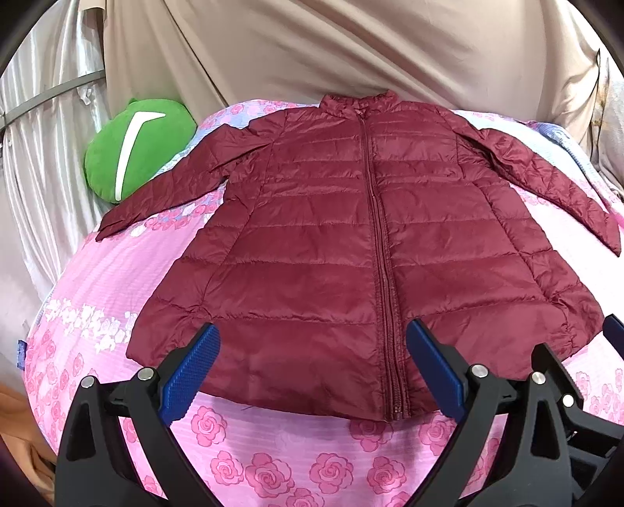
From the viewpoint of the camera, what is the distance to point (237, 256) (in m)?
0.29

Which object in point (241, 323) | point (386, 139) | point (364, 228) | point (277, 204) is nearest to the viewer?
point (241, 323)

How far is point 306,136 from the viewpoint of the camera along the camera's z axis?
49.3 centimetres

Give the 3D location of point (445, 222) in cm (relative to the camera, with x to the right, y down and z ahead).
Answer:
(17.7, -4.3, 28.1)

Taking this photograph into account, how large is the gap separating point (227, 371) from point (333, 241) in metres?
0.18

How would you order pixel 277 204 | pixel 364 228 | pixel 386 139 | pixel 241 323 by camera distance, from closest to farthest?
1. pixel 241 323
2. pixel 364 228
3. pixel 277 204
4. pixel 386 139

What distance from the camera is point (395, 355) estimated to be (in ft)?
0.58

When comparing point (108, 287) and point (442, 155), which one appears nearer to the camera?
point (108, 287)

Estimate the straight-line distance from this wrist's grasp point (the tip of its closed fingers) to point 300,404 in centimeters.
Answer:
8.3

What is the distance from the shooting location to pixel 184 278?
27.1 centimetres

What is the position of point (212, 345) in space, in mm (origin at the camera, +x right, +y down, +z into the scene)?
(-46, 43, 100)

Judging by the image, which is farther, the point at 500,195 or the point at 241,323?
the point at 500,195

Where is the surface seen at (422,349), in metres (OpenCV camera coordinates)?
(0.047, 0.040, 0.088)

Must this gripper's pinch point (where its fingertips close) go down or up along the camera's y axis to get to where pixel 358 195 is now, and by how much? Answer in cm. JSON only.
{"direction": "up", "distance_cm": 11.9}

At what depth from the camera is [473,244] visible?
250 mm

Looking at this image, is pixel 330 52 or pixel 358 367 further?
pixel 330 52

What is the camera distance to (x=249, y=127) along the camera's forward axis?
1.741 ft

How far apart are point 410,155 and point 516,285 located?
1.000 ft

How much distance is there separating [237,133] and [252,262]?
1.273 ft

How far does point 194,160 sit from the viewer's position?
0.50 m

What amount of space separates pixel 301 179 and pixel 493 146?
450 millimetres

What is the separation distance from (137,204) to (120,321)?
1.113 feet

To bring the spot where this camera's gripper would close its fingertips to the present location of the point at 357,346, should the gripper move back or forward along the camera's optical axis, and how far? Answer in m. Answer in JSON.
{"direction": "forward", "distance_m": 0.056}

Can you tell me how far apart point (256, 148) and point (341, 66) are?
1.022ft

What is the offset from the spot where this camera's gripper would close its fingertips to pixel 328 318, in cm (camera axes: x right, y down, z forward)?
(1.6, 2.3, 8.0)

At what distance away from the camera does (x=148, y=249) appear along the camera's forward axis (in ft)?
1.18

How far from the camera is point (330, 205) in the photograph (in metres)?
0.33
